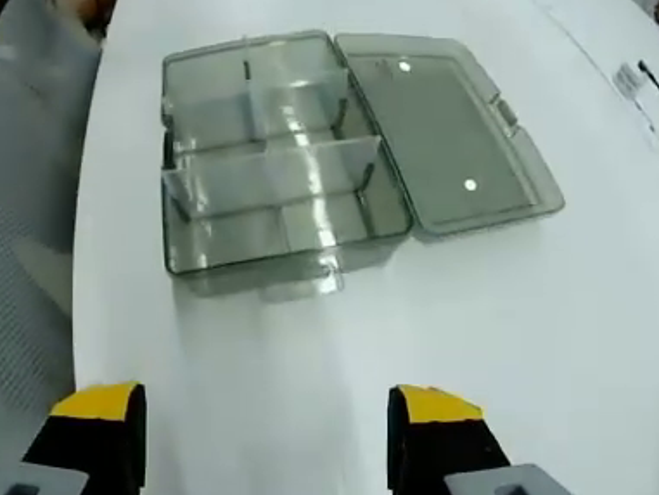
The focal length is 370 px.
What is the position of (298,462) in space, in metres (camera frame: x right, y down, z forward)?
(-0.012, 0.110, 0.164)

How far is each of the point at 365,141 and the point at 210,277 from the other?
0.331 feet

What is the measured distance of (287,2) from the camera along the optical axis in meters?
0.318

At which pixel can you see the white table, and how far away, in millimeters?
[282, 338], 189 millimeters

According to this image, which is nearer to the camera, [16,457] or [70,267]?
[16,457]

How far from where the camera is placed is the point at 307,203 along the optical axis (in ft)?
0.722

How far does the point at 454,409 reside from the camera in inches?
3.51

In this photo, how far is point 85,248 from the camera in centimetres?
19.7

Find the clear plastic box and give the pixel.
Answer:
[263, 158]

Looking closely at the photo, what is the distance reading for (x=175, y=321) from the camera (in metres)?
0.186

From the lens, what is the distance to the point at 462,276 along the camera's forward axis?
212 millimetres

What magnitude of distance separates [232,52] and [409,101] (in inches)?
4.91

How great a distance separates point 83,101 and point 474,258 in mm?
355

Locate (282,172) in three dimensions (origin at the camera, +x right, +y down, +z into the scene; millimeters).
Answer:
(-25, -40, 191)

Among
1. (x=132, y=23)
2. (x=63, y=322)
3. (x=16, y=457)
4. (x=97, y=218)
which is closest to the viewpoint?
(x=16, y=457)

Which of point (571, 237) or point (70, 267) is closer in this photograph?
point (70, 267)

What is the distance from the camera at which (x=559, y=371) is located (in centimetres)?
19.2

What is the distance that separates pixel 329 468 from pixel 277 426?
35 mm

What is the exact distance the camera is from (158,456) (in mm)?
156
